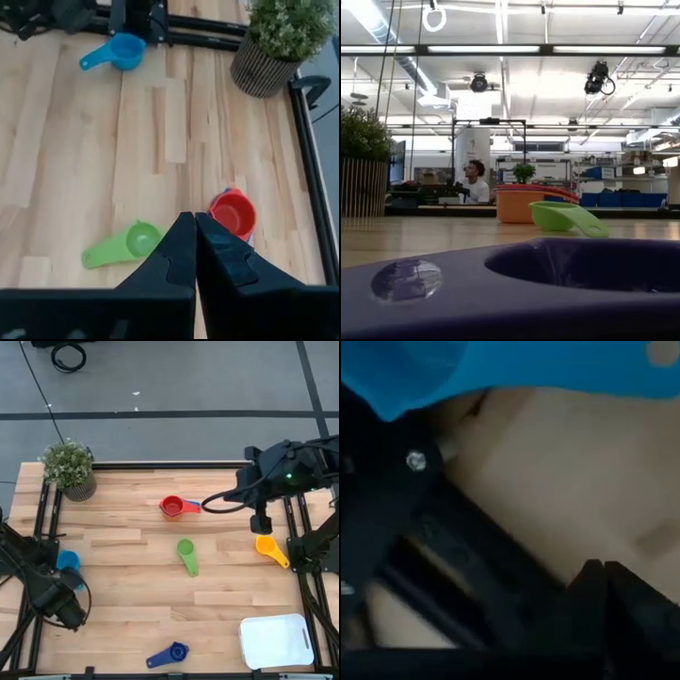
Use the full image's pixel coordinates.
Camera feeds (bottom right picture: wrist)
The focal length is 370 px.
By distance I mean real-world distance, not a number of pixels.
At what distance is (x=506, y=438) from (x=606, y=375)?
0.071m

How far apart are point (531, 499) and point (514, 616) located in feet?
0.197

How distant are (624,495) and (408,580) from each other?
0.130 metres

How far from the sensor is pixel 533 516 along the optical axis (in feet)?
0.615

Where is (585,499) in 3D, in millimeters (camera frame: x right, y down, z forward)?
(36, -5, 171)

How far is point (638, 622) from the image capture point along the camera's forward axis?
6.5cm

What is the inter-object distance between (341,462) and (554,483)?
97 millimetres

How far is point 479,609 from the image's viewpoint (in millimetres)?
214

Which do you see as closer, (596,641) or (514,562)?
(596,641)

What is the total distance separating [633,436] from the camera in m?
0.148

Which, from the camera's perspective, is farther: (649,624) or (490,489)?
(490,489)

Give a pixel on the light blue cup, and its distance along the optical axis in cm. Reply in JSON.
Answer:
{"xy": [493, 350], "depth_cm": 11.8}

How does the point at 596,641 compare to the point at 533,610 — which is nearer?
the point at 596,641

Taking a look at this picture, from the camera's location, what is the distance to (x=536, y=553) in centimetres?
19.6

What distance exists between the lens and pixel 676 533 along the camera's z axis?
157 mm

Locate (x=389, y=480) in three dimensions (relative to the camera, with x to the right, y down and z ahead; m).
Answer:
(-0.055, -0.014, 0.181)

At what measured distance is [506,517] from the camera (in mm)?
195

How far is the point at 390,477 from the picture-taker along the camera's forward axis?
0.591ft
